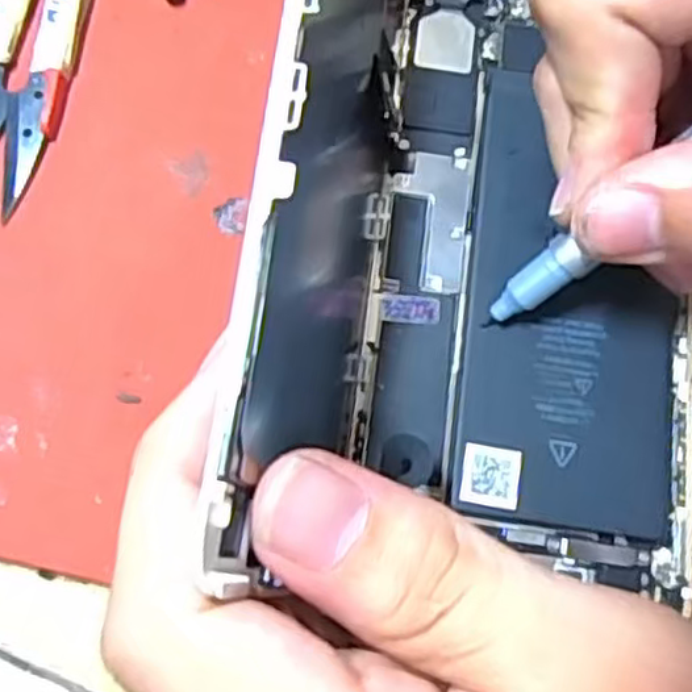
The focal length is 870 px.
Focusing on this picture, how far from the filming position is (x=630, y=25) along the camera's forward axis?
0.501 ft

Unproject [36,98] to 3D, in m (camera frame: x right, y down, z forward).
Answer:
(-0.075, -0.060, 0.206)

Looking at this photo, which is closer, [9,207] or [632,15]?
[632,15]

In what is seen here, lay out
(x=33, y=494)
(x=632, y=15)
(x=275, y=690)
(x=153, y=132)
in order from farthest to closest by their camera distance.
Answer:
(x=153, y=132)
(x=33, y=494)
(x=632, y=15)
(x=275, y=690)

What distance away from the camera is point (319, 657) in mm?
122

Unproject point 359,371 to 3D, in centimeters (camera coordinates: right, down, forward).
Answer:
(0.3, 0.6, 19.4)

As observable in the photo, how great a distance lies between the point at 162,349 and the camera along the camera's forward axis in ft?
0.65

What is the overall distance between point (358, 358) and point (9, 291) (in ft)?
0.27

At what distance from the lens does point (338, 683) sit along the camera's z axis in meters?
0.12

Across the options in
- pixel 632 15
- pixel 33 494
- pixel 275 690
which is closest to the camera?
pixel 275 690

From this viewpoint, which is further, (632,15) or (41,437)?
(41,437)

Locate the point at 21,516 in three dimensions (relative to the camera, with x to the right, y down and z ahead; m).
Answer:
(-0.070, 0.036, 0.189)

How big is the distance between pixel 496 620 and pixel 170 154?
0.13 metres

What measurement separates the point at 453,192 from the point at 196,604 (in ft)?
0.40

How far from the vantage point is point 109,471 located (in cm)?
19.3

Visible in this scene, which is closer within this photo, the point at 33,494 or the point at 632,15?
the point at 632,15

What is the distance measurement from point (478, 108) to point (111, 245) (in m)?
0.10

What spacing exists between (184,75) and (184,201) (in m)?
0.04

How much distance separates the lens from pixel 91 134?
208mm

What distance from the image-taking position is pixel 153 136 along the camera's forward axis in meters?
0.21

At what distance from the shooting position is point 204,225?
0.21 metres

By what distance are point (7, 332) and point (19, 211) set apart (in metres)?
0.03

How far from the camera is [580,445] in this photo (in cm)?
19.6
